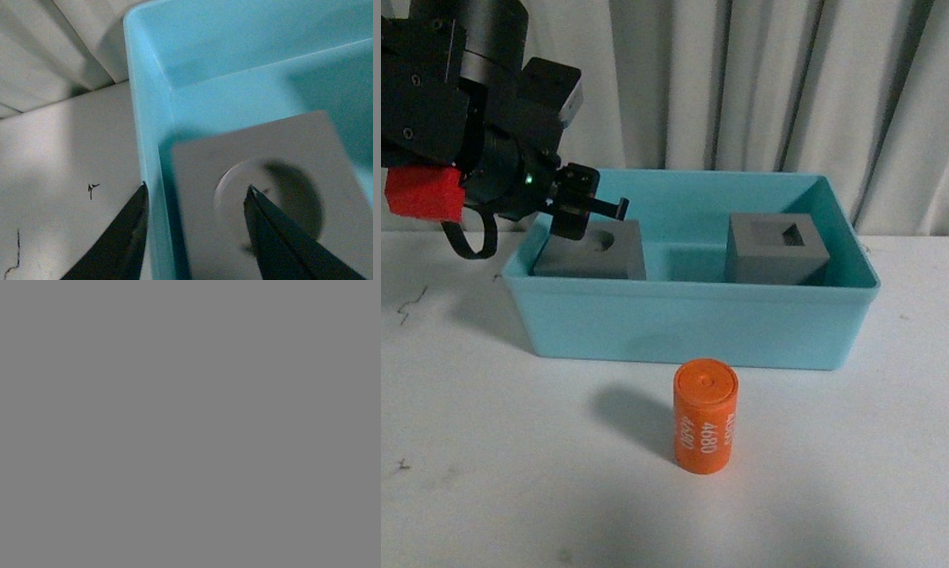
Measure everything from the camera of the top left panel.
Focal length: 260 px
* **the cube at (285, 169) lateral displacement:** 5 centimeters to the right
